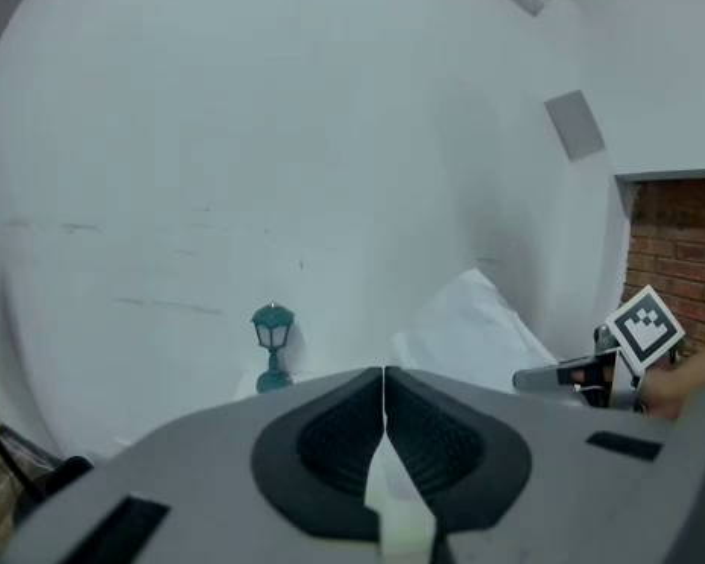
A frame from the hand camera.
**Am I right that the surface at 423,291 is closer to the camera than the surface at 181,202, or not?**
No

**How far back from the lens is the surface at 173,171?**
~38.2 centimetres

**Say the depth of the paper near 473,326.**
~30.6 centimetres

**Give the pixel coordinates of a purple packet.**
I can't see the purple packet here.

